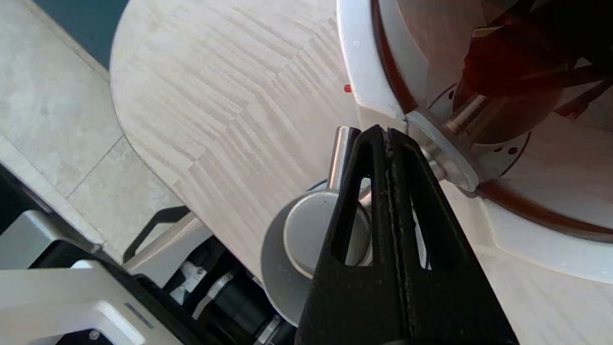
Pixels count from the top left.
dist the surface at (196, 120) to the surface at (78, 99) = 1.2 meters
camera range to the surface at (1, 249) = 0.5 meters
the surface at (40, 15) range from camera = 1.6 meters
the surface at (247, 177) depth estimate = 0.4 meters
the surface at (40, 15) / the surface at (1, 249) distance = 1.4 meters
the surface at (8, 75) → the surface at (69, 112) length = 0.3 meters
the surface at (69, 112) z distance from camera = 1.5 meters
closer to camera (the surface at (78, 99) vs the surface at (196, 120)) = the surface at (196, 120)
